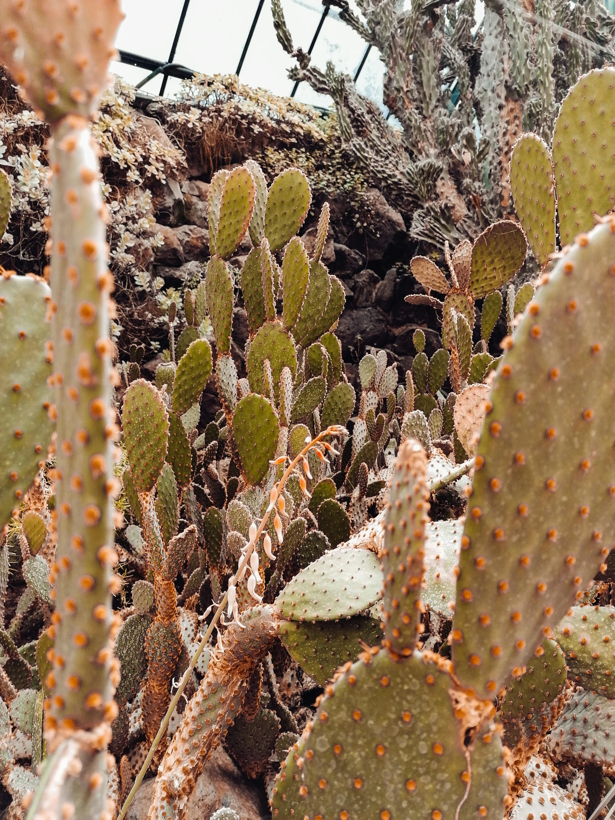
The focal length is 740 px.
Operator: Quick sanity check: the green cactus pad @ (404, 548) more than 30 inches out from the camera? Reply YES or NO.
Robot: NO.
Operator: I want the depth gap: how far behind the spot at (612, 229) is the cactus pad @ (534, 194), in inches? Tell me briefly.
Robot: Close to 25.1 inches.
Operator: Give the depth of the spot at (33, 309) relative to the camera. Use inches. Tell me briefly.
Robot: 26.6 inches.
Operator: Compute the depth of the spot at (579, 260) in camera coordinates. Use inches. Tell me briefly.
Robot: About 22.7 inches from the camera.
